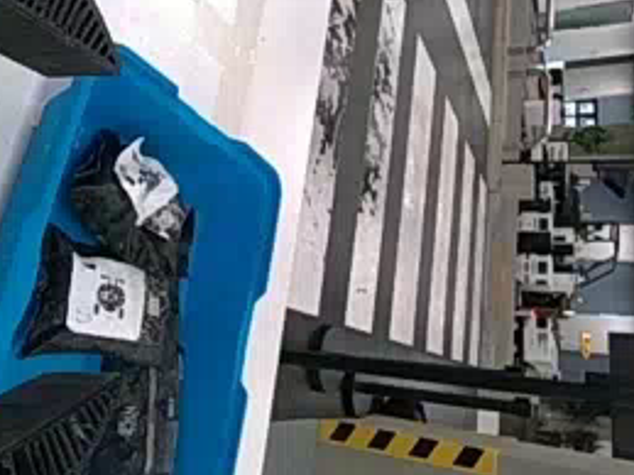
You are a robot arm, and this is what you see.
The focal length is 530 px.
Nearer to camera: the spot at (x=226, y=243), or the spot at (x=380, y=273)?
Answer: The spot at (x=226, y=243).
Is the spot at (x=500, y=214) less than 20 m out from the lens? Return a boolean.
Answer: True
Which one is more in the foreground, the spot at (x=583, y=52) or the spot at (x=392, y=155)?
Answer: The spot at (x=392, y=155).
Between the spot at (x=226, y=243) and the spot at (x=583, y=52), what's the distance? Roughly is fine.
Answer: 10.8 m.
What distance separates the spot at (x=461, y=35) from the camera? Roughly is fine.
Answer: 5.3 m.
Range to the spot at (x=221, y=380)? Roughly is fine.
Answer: 0.5 m.
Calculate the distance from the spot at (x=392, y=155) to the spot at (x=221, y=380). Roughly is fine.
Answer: 3.1 m.
